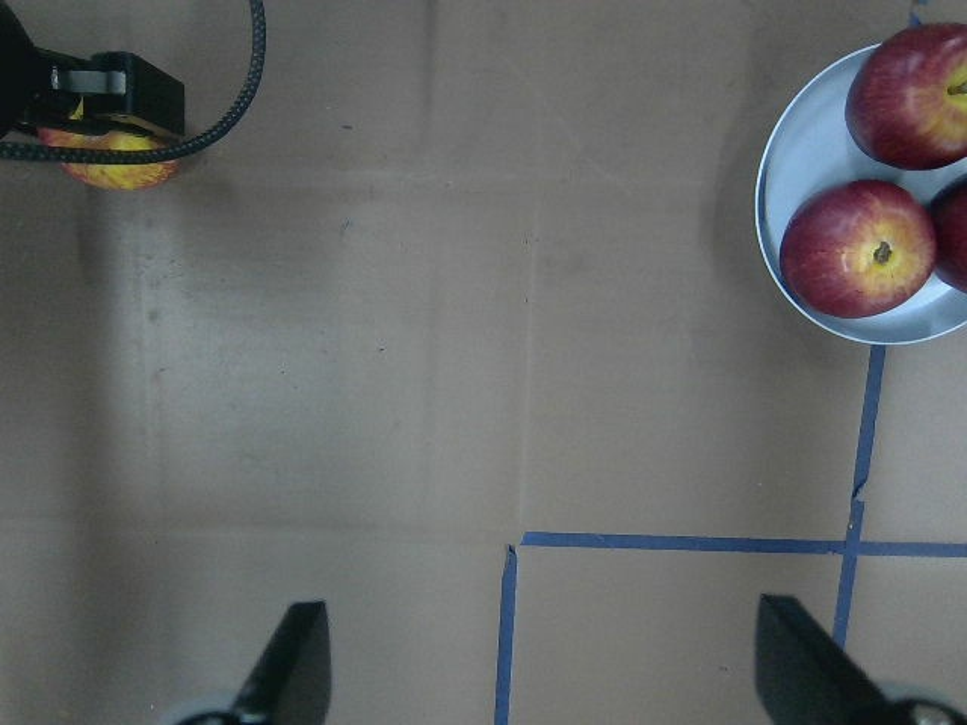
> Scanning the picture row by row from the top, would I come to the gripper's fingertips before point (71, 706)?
Yes.
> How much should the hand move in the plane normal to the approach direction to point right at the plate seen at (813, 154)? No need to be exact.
It's 19 centimeters right and 16 centimeters up in the gripper's frame.
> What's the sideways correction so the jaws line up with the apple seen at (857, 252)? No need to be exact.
19 centimeters right.
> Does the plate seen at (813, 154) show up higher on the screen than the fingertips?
Yes.
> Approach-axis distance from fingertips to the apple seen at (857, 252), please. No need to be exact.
Roughly 24 centimeters ahead of the tips.
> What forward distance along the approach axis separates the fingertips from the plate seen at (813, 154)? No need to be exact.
Something like 29 centimeters.
